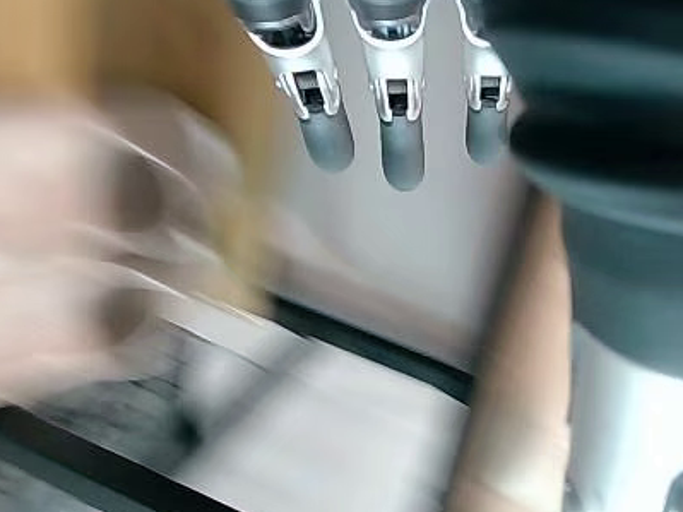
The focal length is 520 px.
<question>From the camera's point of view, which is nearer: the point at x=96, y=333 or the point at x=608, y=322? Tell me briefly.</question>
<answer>The point at x=608, y=322 is the nearer one.</answer>
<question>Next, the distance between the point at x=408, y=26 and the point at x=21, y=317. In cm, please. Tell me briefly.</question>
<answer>Approximately 32.2 cm.</answer>
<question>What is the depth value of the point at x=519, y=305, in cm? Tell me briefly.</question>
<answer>27.5 cm.</answer>
